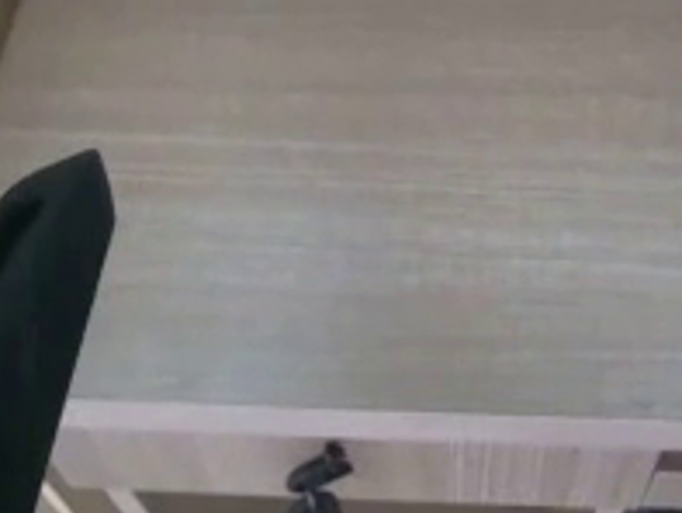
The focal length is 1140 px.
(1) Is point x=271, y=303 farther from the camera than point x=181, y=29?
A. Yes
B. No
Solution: B
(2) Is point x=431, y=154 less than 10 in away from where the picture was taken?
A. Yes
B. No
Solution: B
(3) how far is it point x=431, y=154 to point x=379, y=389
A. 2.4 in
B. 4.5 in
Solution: B
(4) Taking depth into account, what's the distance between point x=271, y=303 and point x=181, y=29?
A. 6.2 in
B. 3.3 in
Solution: A
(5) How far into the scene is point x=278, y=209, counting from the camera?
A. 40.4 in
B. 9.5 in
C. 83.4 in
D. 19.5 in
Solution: D
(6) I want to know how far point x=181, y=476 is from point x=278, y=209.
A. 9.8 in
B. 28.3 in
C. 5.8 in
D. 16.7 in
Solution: C
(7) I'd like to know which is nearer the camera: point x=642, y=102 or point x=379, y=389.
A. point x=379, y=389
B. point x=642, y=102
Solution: A
